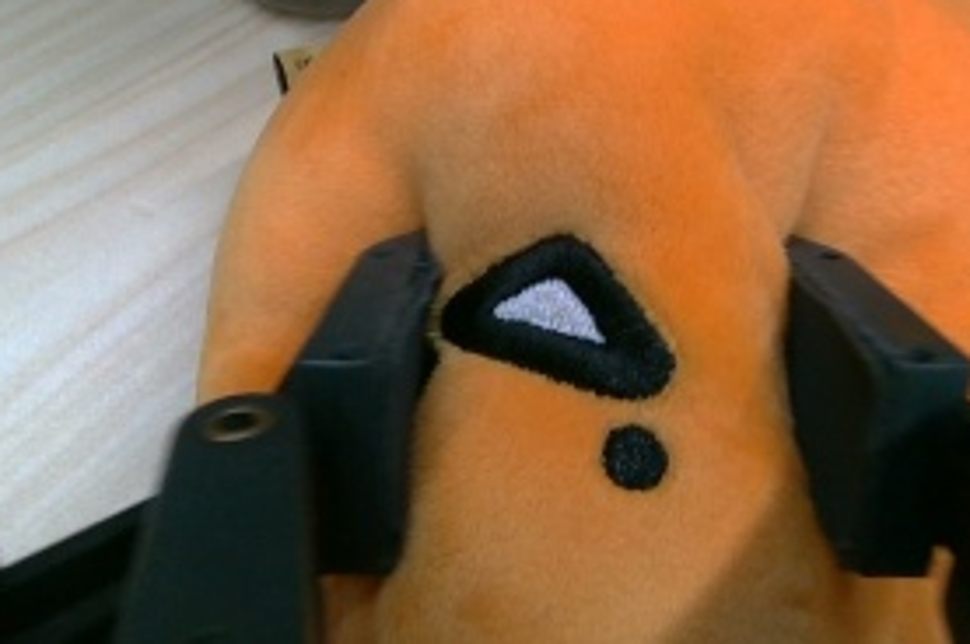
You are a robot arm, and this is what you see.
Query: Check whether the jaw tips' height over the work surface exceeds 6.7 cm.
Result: No
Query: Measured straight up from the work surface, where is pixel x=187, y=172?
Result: 0.0 cm
